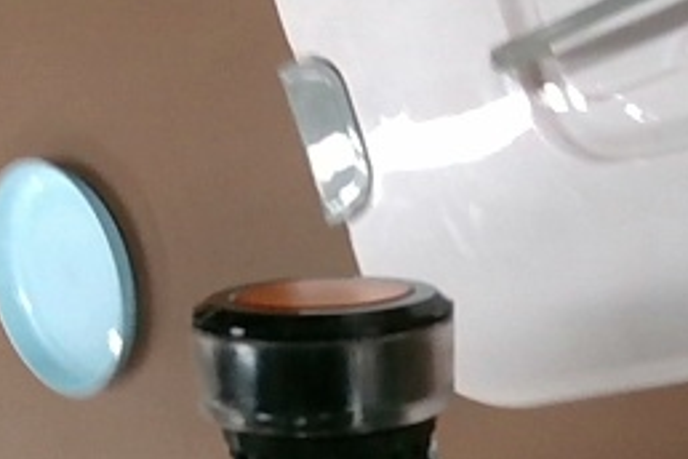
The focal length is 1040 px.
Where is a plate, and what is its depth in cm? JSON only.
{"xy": [60, 265], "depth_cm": 82.2}
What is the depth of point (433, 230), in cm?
39.1
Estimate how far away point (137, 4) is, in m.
0.703
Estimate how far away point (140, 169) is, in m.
0.738
